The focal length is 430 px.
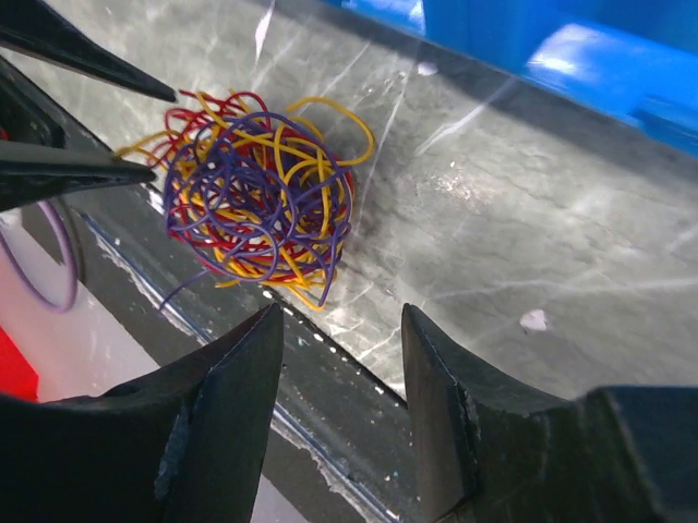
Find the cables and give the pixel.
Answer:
(256,196)

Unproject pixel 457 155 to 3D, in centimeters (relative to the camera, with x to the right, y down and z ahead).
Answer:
(3.9, -4.1, 16.7)

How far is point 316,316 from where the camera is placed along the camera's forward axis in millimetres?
225

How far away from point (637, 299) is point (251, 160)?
15.0 centimetres

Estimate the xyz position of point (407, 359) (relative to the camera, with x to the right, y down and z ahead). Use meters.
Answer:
(0.015, 0.030, 0.131)

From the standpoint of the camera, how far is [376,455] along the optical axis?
22.2 centimetres

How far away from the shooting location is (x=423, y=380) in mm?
97

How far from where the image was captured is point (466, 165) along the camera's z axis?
6.54 inches

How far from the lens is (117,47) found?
0.857 feet

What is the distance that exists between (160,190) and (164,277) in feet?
0.190

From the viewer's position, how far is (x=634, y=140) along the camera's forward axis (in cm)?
13.6

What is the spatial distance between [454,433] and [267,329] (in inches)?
2.66

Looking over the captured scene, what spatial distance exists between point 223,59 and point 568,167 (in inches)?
6.85

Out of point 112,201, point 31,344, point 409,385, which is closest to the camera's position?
point 409,385

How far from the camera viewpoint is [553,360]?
166 millimetres

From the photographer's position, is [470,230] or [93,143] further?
[93,143]

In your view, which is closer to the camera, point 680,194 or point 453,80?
point 680,194

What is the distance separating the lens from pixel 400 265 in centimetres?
19.1
